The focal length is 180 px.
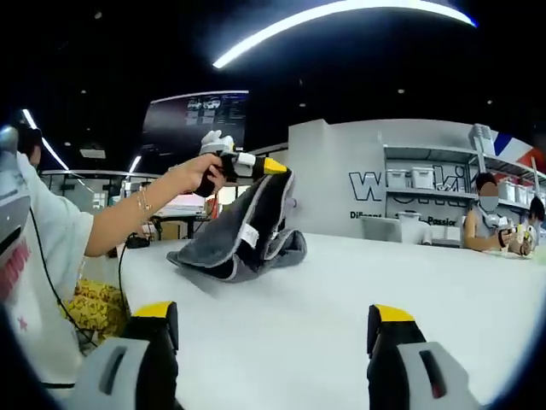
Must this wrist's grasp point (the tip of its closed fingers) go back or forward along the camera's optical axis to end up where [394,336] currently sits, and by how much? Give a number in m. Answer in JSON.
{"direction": "back", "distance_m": 0.072}

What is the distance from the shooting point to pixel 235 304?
0.252m

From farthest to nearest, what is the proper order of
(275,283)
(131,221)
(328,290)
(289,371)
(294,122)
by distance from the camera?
(294,122) → (275,283) → (328,290) → (131,221) → (289,371)

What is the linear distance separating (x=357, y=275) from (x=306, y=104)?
115.21 inches

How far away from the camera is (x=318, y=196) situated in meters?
2.841

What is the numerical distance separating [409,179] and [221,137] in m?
2.115

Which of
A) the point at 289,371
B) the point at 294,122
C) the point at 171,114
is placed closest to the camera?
the point at 289,371

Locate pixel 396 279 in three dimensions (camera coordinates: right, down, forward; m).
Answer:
(0.293, 0.143, 0.339)

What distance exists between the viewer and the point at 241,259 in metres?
0.367

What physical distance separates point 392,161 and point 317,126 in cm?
139.2

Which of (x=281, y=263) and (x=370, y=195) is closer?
(x=281, y=263)

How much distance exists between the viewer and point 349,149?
8.658ft

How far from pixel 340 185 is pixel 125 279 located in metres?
2.932

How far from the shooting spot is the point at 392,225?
107.0cm

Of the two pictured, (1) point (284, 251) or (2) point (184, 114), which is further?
(2) point (184, 114)

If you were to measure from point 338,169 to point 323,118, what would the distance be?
3.300ft

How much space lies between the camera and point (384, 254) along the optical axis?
0.613 metres

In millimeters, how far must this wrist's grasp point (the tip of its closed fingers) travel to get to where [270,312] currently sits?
135

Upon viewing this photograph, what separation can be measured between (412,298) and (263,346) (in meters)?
0.278

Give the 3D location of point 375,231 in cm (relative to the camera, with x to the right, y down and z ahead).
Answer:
(80.7, 9.4, 125.7)

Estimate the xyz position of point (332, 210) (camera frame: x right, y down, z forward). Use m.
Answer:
(0.959, -0.154, 2.831)

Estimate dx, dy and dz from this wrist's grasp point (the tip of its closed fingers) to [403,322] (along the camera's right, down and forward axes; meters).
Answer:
(0.058, -0.001, -0.062)

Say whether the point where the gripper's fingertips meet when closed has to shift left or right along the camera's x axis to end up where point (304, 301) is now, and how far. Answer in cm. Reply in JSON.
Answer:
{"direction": "right", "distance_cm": 3.9}

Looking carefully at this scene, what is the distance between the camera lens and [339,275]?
1.314ft

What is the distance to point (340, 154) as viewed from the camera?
272.4cm

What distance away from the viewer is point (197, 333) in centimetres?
16.7
